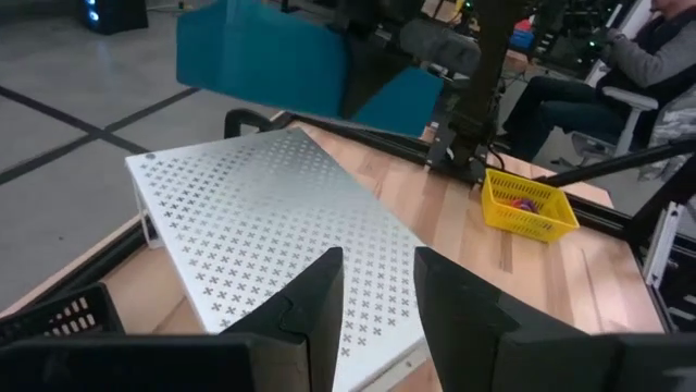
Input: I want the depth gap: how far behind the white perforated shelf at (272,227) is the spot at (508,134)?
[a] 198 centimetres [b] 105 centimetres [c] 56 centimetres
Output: [a] 198 centimetres
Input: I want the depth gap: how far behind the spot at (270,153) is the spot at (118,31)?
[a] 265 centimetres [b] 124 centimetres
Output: [a] 265 centimetres
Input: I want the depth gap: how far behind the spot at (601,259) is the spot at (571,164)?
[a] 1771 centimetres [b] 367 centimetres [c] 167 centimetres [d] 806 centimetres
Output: [c] 167 centimetres
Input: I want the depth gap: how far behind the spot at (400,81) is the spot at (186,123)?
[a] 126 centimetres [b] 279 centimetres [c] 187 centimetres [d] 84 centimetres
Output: [c] 187 centimetres
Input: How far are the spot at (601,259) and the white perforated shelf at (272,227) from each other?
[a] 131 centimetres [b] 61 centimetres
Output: [b] 61 centimetres
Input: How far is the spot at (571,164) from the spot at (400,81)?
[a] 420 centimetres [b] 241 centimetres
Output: [b] 241 centimetres
